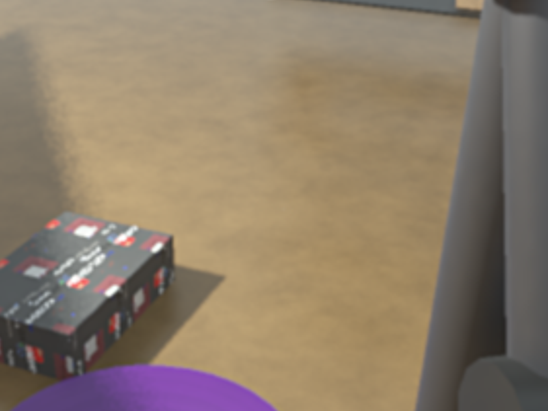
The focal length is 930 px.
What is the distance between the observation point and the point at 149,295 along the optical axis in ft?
2.996

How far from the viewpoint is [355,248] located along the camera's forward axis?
3.405ft

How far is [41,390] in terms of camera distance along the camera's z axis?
2.496 ft

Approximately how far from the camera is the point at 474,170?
31.7 cm

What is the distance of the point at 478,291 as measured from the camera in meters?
0.332

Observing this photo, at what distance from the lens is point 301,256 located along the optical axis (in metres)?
1.019

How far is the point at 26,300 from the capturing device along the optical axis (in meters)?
0.823
